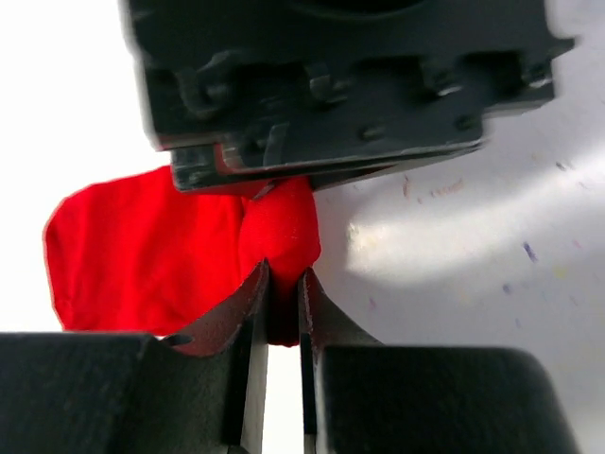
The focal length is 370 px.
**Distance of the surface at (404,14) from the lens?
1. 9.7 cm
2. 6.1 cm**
2

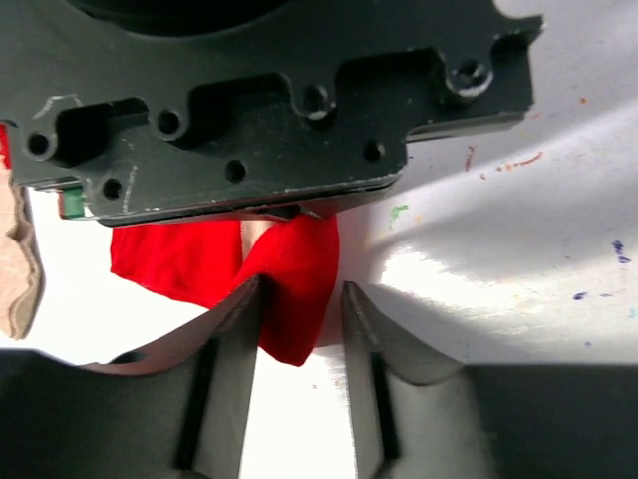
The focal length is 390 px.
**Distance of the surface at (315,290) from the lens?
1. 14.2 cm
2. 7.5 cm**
1

